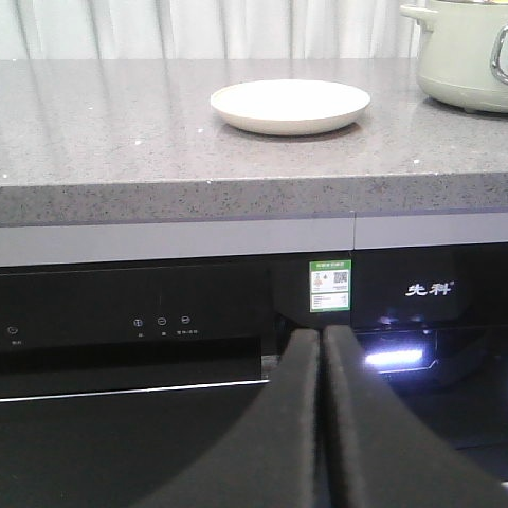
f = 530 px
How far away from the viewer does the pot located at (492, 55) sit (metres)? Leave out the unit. 0.612
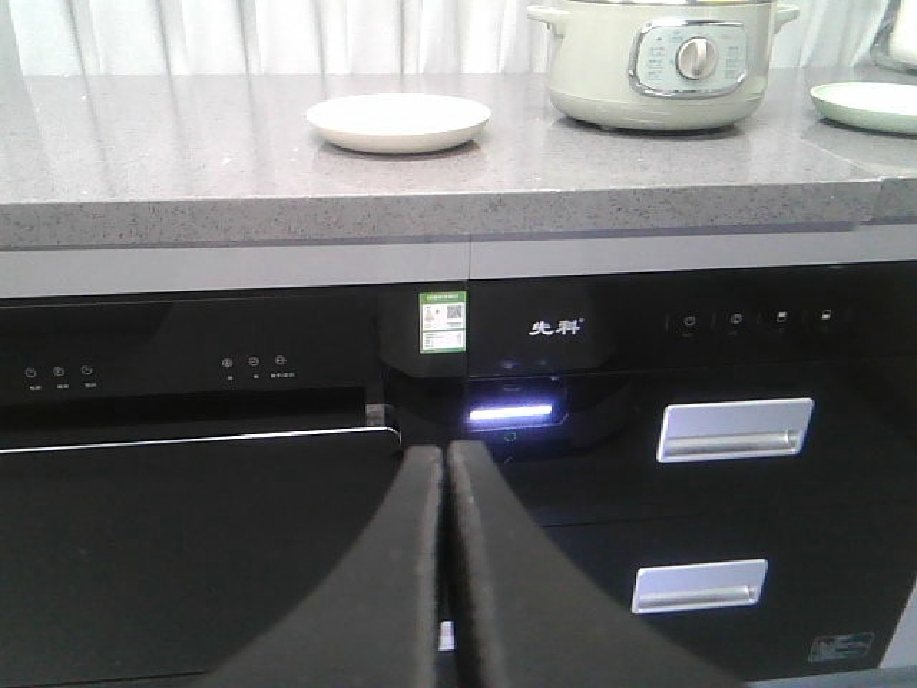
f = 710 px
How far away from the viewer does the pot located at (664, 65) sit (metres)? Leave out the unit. 0.713
